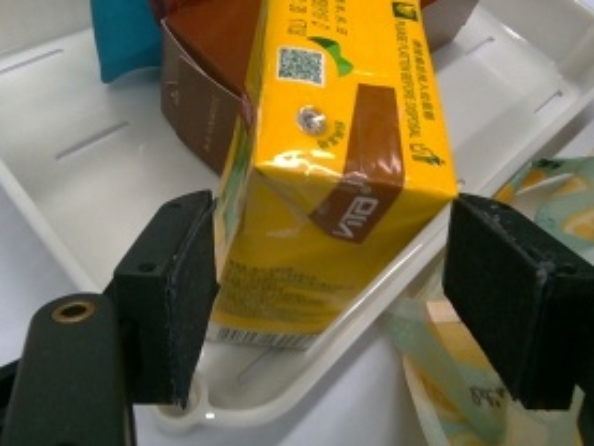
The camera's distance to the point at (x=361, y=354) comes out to 7.3 inches.
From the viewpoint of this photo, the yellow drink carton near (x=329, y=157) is 3.5 inches away.
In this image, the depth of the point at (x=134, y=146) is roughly 8.1 inches.
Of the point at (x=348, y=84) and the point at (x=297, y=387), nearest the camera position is the point at (x=348, y=84).
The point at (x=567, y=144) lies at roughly 10.9 inches from the camera.
